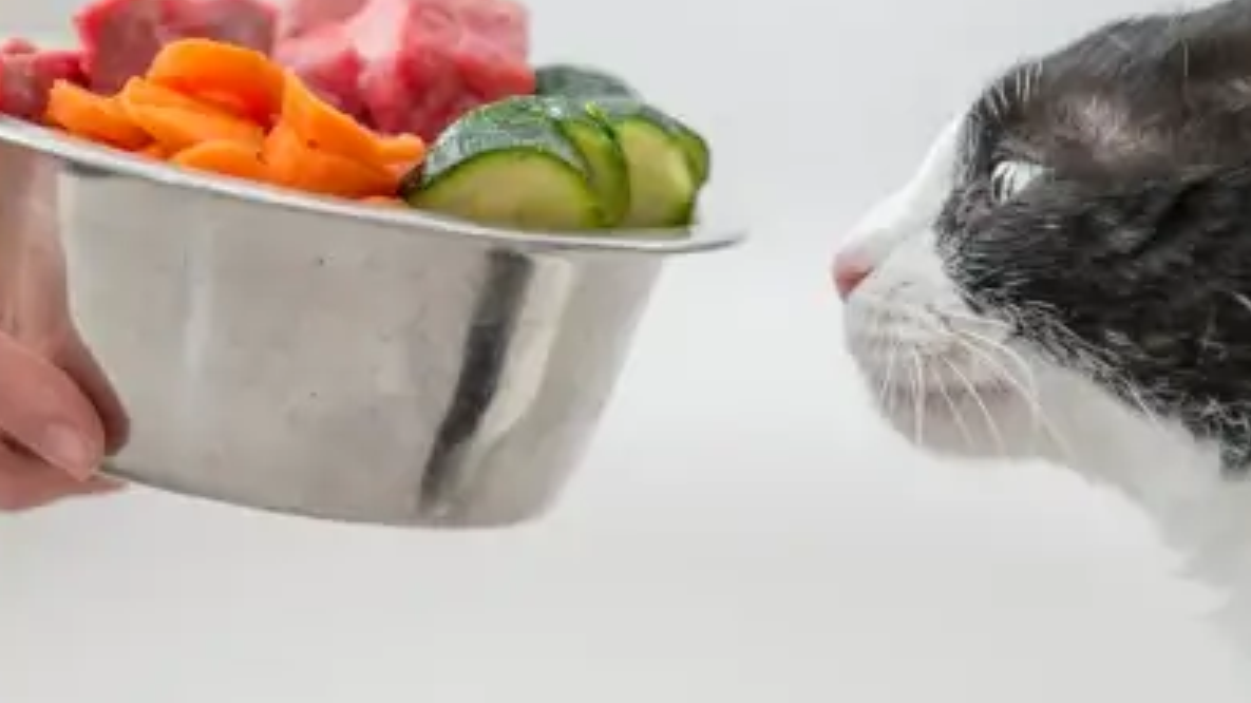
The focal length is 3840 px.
**the cucumber slice at pixel (508, 172), width
(Unit: cm) Round it. Return JSON.**
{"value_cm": 3}

**Along the viewing direction, how far away is the red meat cube at pixel (163, 23) (cm)? Round it. Return JSON.**
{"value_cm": 67}

